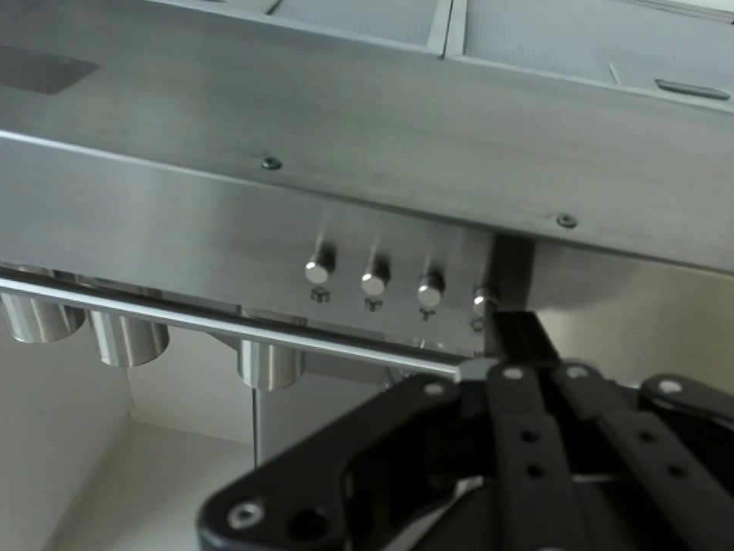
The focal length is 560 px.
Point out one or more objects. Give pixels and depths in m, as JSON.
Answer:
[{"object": "rail", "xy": [340, 344], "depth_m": 0.220}, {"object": "end button", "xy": [485, 295], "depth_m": 0.166}]

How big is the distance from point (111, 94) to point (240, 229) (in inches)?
2.76

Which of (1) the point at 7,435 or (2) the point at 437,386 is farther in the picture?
(1) the point at 7,435

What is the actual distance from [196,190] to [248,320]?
70 mm

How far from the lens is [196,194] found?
0.547ft

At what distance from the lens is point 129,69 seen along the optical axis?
8.36 inches

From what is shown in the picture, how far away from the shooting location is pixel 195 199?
0.17 metres

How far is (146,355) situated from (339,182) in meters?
0.15

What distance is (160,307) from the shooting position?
224mm

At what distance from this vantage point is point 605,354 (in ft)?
0.57

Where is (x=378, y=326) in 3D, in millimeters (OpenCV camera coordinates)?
(4, 17, 186)

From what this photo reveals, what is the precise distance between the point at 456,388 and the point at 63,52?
195 mm

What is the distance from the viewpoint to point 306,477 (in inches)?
3.66

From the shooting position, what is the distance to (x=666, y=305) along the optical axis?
162 millimetres

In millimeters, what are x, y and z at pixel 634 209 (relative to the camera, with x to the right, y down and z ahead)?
(87, -21, 176)

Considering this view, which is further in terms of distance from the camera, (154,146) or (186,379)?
(186,379)

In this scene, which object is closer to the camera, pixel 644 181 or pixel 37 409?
pixel 644 181

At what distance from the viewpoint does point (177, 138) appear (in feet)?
0.58
